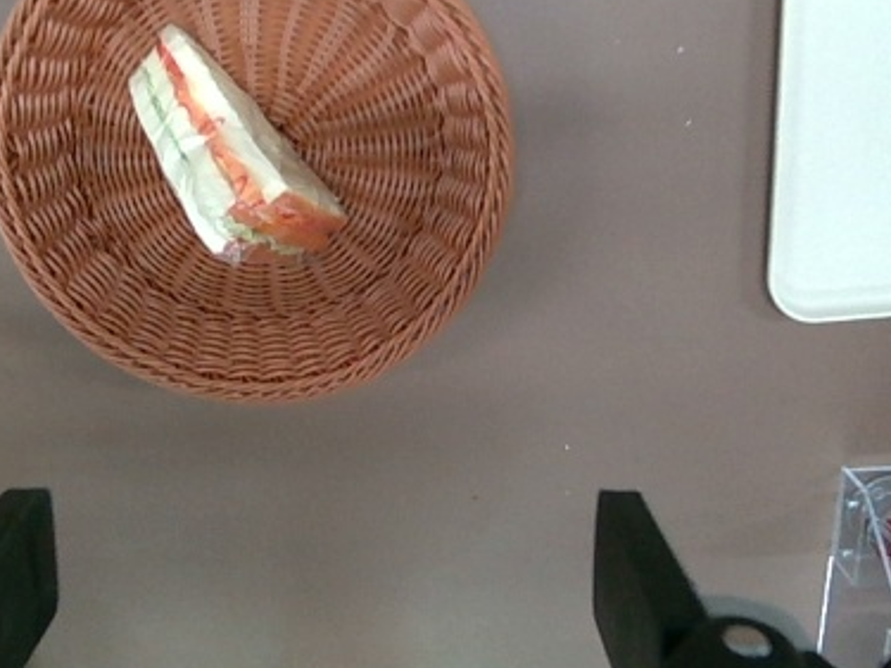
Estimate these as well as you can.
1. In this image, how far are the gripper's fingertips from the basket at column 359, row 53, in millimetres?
400 mm
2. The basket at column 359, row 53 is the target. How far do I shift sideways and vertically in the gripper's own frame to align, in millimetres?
left 9 mm; up 79 mm
